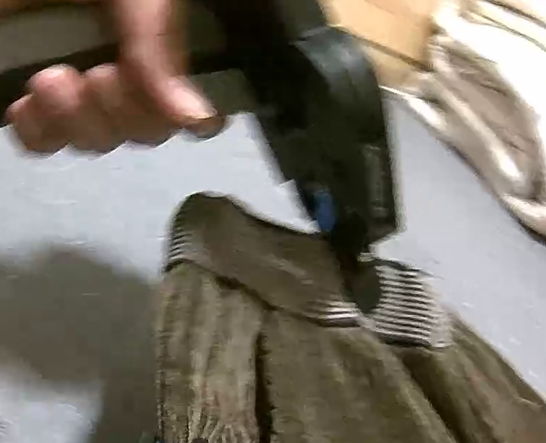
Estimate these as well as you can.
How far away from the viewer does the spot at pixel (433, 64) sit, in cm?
119.9 cm.
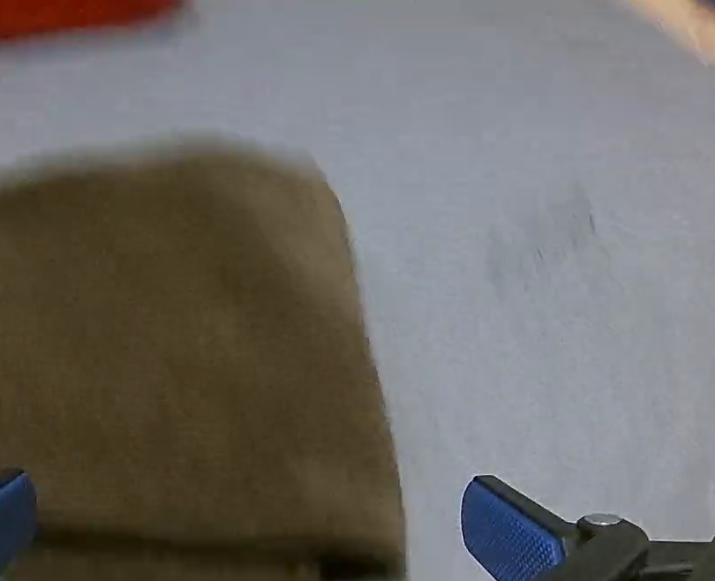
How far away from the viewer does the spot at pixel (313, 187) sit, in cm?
46.3 cm.
